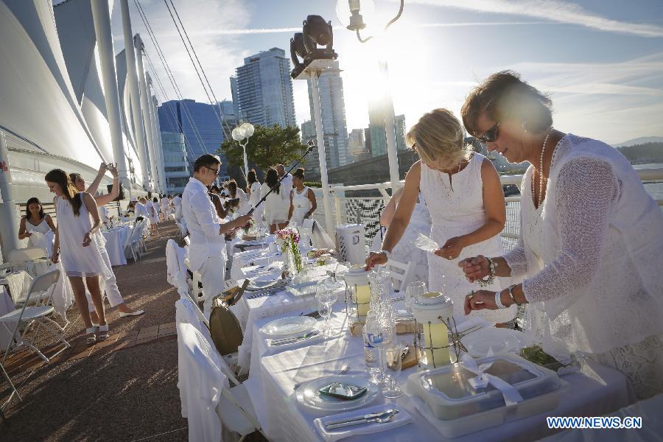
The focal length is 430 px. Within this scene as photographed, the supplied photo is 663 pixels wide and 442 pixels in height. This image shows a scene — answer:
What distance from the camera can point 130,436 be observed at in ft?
9.56

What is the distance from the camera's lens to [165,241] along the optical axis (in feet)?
47.9

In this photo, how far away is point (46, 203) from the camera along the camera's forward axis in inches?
490

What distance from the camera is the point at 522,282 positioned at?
1338mm

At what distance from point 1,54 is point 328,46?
1896cm

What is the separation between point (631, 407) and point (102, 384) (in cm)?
403

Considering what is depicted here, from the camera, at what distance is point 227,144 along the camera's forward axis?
1171 inches

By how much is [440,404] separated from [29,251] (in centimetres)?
752

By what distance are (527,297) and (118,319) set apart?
574 cm

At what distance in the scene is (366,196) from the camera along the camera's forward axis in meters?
6.30

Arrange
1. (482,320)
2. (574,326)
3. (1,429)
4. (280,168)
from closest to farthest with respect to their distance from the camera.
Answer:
(574,326) < (482,320) < (1,429) < (280,168)

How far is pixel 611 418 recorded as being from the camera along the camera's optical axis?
1.00m

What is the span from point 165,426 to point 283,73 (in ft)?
168

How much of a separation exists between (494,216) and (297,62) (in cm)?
386

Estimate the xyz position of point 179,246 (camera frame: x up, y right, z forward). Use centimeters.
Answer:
(-28, -168, 472)

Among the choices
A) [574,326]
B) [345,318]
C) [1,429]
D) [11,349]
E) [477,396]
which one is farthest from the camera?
[11,349]

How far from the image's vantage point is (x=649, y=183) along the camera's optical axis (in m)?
2.22

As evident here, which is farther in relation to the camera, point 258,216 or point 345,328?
point 258,216

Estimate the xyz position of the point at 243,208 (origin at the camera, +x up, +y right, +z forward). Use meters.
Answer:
(0.30, -2.21, 10.75)

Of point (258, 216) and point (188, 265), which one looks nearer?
point (188, 265)

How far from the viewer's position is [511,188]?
13.0 ft

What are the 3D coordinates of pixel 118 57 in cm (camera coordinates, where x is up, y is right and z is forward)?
(1711, -2237, 4494)

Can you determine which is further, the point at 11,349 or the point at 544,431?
the point at 11,349
